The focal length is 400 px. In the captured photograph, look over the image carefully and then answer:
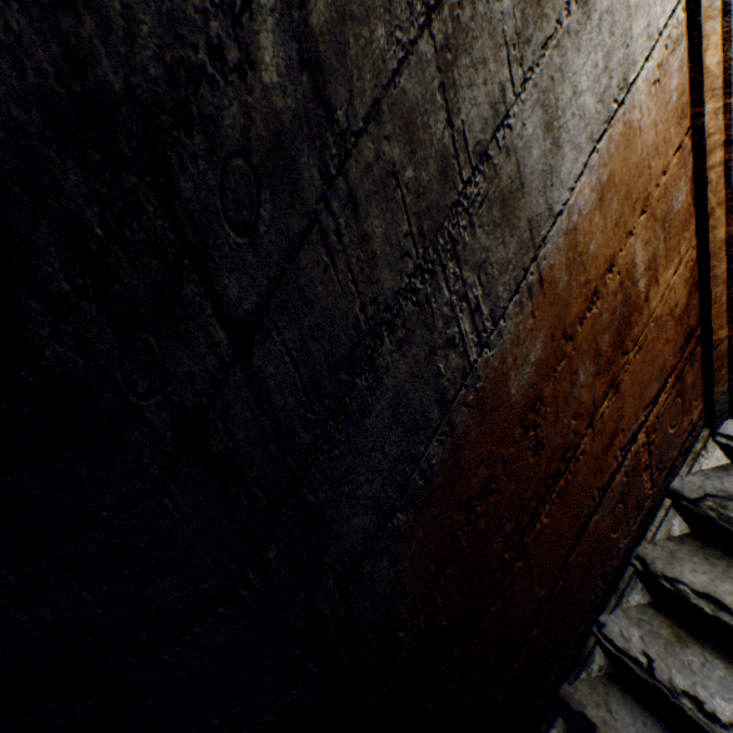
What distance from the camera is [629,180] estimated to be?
116 centimetres

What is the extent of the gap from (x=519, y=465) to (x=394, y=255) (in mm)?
740

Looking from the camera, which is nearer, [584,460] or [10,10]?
[10,10]

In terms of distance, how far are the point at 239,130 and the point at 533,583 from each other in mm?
1520

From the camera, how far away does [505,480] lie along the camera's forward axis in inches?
46.8

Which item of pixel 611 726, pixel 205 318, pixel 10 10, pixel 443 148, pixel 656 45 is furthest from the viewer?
pixel 611 726

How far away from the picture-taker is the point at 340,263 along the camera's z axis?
849 millimetres

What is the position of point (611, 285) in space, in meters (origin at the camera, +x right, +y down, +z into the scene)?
(0.74, -0.24, 1.21)

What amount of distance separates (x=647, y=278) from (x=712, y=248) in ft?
0.89

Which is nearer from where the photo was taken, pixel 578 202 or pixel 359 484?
pixel 359 484

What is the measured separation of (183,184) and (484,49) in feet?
2.39

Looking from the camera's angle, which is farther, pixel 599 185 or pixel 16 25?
pixel 599 185

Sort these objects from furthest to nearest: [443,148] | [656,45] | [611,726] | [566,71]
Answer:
[611,726] > [656,45] > [566,71] > [443,148]

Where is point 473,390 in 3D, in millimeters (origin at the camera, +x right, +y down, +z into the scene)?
(286, 67, 1071)

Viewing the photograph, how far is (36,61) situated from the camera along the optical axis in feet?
1.54

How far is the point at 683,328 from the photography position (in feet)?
4.60

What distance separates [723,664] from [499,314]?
1399mm

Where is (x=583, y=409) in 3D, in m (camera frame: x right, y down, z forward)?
(0.69, 0.14, 1.27)

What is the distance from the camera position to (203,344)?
2.45ft

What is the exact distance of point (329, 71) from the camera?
738 millimetres

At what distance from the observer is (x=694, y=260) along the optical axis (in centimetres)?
135

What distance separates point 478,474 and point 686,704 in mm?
1042

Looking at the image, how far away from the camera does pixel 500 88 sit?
3.07 feet
